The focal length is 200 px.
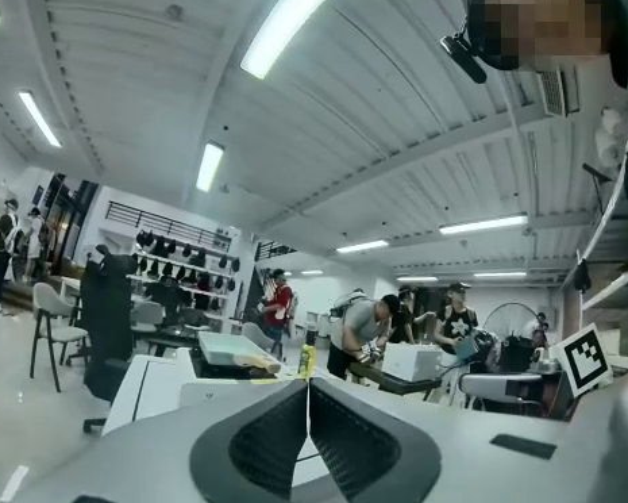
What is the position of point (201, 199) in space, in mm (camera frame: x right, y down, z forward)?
(-2413, -1184, 4057)

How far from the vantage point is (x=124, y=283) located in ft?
3.43

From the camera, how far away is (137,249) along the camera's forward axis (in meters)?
2.78

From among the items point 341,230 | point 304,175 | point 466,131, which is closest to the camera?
point 466,131

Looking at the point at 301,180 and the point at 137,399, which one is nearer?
the point at 137,399

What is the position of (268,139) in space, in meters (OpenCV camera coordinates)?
(-0.550, -1.387, 2.354)

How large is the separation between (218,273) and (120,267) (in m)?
2.74

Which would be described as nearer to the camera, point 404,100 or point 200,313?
point 404,100

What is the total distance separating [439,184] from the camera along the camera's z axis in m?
2.45

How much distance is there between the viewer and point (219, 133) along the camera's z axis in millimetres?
2272

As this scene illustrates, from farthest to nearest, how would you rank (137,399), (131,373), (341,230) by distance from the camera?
(341,230) > (131,373) > (137,399)

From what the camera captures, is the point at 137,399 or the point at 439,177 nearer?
the point at 137,399

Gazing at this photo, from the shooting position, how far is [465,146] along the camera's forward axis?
1.63 meters

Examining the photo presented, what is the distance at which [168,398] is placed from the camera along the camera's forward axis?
0.36 m

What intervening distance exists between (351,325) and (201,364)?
1.68 metres

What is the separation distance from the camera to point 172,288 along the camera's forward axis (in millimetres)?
2826

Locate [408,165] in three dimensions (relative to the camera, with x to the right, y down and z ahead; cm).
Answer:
(104.9, -97.6, 212.1)

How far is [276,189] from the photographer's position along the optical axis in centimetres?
345.1

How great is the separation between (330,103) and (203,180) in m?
1.96

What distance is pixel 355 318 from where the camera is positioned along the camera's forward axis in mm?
1961

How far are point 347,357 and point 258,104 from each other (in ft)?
9.39

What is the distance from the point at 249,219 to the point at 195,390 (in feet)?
15.74

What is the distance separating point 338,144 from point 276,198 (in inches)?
69.17
